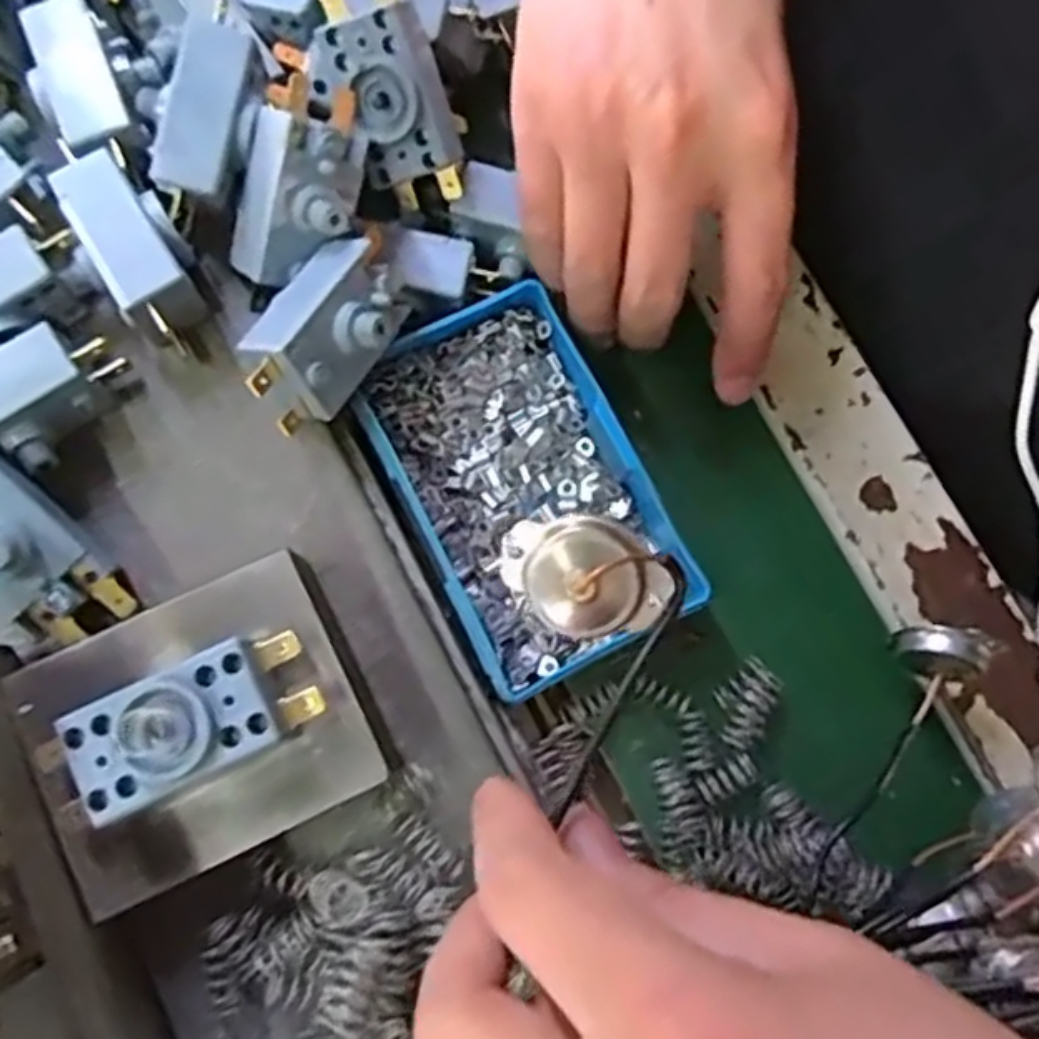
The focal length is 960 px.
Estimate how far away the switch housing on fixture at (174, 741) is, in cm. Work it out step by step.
Edges: (63, 762), (303, 646)
Physical size ≈ 6.5 cm
Apparent size = √((303 − 63)² + (762 − 646)²) = 267 px
Depth = focal length × physical size / apparent size = 960 × 6.5 / 267 = 23.4 cm
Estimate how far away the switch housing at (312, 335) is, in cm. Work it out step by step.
Edges: (374, 243), (252, 393)
Physical size ≈ 5.5 cm
Apparent size = √((374 − 252)² + (393 − 243)²) = 193 px
Depth = focal length × physical size / apparent size = 960 × 5.5 / 193 = 27.4 cm
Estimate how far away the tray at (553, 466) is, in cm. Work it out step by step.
Edges: (435, 321), (610, 654)
Physical size ≈ 11.7 cm
Apparent size = √((610 − 435)² + (654 − 321)²) = 376 px
Depth = focal length × physical size / apparent size = 960 × 11.7 / 376 = 29.9 cm
